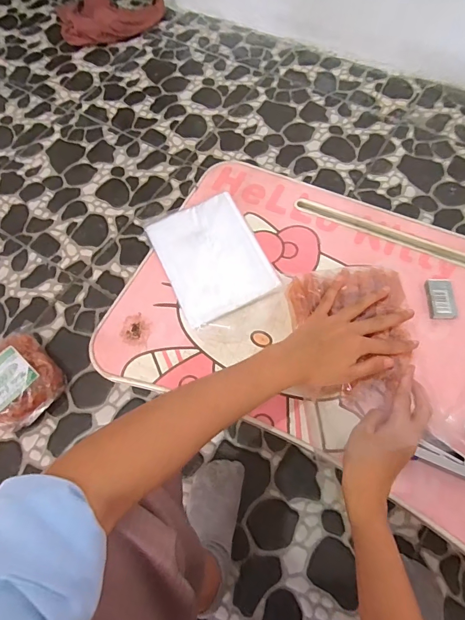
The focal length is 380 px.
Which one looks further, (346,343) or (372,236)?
(372,236)

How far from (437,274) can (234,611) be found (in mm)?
563

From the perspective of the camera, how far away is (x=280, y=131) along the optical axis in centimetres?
96.8

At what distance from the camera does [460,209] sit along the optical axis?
83.3 cm

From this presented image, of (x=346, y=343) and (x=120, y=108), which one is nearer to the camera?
(x=346, y=343)

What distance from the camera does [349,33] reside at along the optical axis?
1036 millimetres

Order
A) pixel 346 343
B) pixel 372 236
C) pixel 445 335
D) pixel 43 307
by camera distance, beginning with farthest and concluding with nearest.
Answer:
pixel 43 307 > pixel 372 236 > pixel 445 335 > pixel 346 343

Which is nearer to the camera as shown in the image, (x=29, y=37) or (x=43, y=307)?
(x=43, y=307)

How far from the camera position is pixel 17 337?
0.713 metres

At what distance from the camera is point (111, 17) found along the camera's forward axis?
1104mm

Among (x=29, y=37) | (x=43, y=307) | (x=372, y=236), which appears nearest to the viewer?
(x=372, y=236)

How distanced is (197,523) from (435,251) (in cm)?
53.6

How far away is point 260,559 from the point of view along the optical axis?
0.592 meters

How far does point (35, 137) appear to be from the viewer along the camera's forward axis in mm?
983

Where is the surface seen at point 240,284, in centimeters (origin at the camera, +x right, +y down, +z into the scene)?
(1.1, -3.4, 50.8)

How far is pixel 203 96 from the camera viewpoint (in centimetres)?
102.3

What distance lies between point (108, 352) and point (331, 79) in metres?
0.948

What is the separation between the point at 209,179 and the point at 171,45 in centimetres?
76.1

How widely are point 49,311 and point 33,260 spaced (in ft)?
0.447

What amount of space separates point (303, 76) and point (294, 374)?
96.4 cm

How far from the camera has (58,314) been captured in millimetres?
786

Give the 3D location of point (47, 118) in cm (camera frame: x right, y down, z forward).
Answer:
(-48.7, -50.5, 100.8)

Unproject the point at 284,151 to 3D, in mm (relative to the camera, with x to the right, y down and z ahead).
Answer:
(128, -387, 935)
